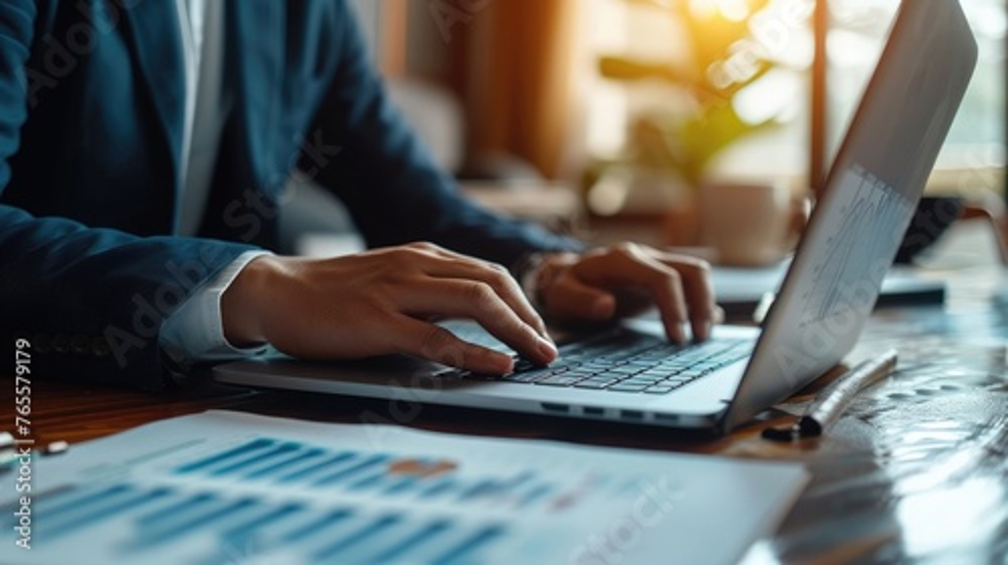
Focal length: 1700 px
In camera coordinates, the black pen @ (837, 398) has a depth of 888 millimetres.
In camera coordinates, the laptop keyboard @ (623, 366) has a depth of 959 millimetres.
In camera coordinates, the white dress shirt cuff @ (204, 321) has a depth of 937 millimetres.
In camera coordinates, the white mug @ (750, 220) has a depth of 1686 millimetres.
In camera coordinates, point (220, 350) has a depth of 955 millimetres.
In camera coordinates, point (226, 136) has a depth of 1388 millimetres.
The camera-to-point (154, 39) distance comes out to 1205 millimetres.
